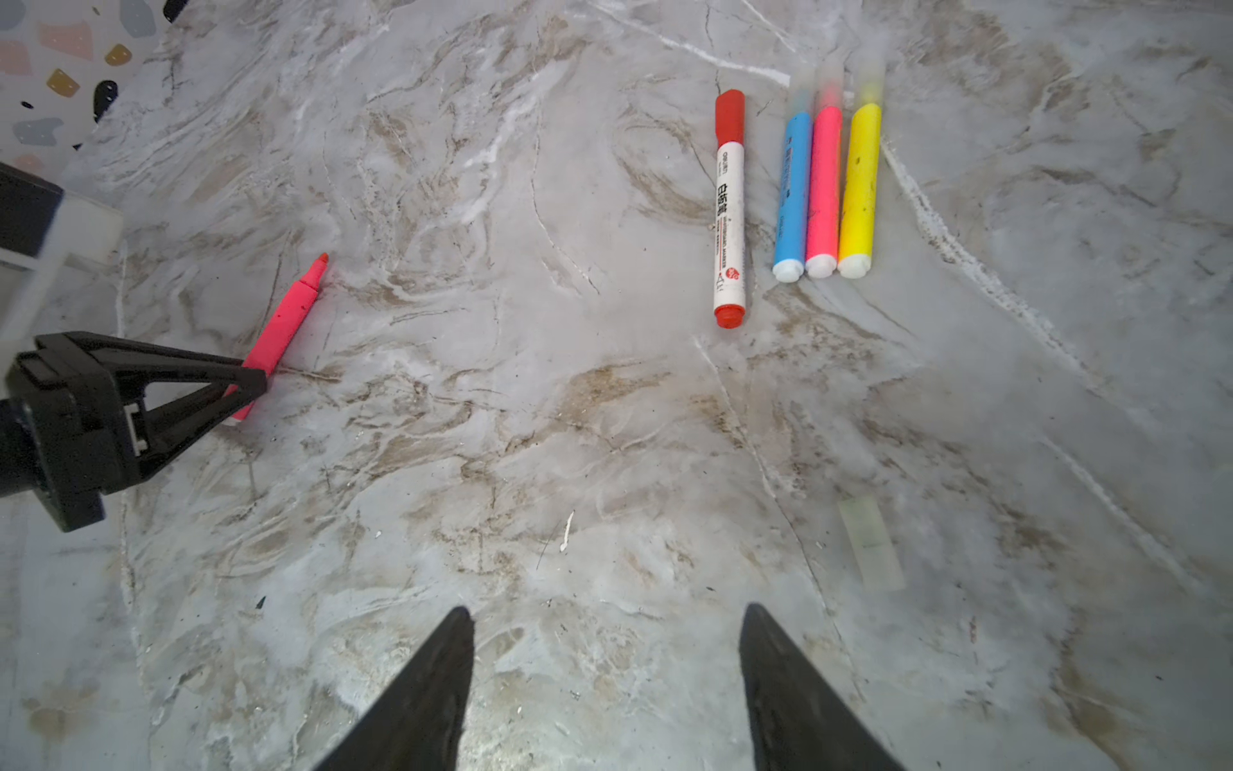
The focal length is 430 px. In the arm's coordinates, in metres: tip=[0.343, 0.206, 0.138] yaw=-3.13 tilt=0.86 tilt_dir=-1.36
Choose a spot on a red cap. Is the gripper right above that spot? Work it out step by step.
Red cap: pixel (729, 105)
Going straight down, the gripper lands at: (661, 591)
Gap right in the image ≈ 0.058 m
Gap up in the image ≈ 0.255 m
Image right, in the arm's axes = (cos(yaw), sin(yaw)) = (cos(-3.13), sin(-3.13)) = (-1.000, -0.012)
Image up, in the arm's axes = (-sin(yaw), cos(yaw)) = (0.012, -1.000)
Move = gap right × image right + gap up × image up = 0.058 × (-1.000, -0.012) + 0.255 × (0.012, -1.000) = (-0.055, -0.256) m
Target = tip + move = (0.343, 0.206) + (-0.055, -0.256) = (0.288, -0.050) m
Length of the move = √((-0.055)² + (-0.256)²) = 0.262 m
Lined up (within 0.02 m)? 0.262 ≥ 0.02, so no
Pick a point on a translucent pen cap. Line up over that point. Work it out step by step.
Translucent pen cap: pixel (803, 87)
Going straight down, the gripper lands at: (661, 591)
Gap right in the image ≈ 0.105 m
Gap up in the image ≈ 0.273 m
Image right, in the arm's axes = (cos(yaw), sin(yaw)) = (cos(-3.13), sin(-3.13)) = (-1.000, -0.012)
Image up, in the arm's axes = (-sin(yaw), cos(yaw)) = (0.012, -1.000)
Move = gap right × image right + gap up × image up = 0.105 × (-1.000, -0.012) + 0.273 × (0.012, -1.000) = (-0.102, -0.274) m
Target = tip + move = (0.343, 0.206) + (-0.102, -0.274) = (0.241, -0.068) m
Length of the move = √((-0.102)² + (-0.274)²) = 0.292 m
Already lined up (within 0.02 m)? 0.292 ≥ 0.02, so no
